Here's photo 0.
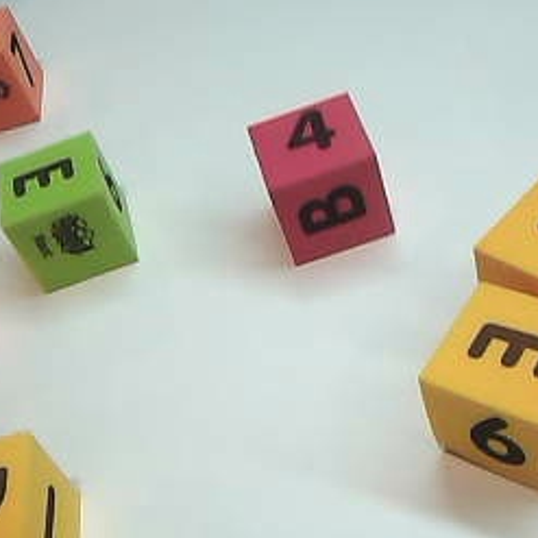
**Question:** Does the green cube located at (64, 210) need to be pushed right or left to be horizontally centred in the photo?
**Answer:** right

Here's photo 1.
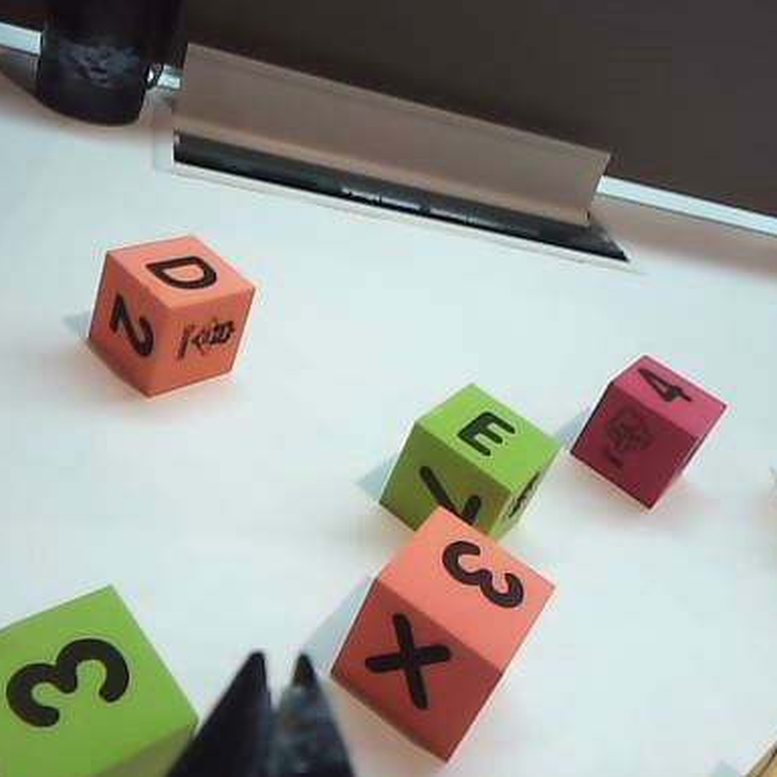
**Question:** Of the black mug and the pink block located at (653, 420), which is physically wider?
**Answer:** the black mug

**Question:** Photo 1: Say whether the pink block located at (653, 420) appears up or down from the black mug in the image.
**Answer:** down

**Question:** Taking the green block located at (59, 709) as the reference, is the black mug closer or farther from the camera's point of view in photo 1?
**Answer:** farther

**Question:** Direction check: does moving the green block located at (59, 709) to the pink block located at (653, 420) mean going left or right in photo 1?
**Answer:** right

